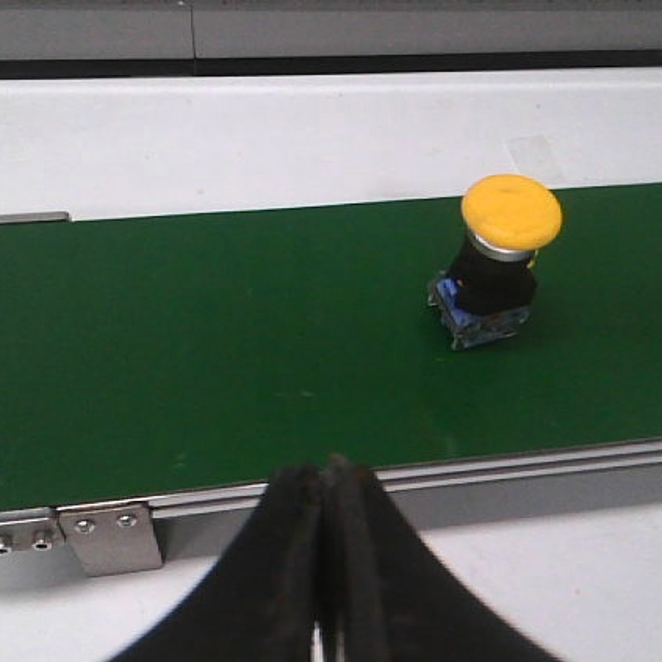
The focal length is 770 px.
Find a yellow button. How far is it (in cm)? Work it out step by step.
Location: (509, 210)
Edges: (462, 212), (561, 212)
Apparent span = 561 - 462 = 99 px
True span ≈ 3.7 cm
Distance from the camera = focal length · true span / apparent span = 770 · 3.7 / 99 = 28.8 cm
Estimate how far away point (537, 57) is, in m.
0.59
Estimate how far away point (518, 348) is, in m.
0.35
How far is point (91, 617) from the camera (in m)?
0.34
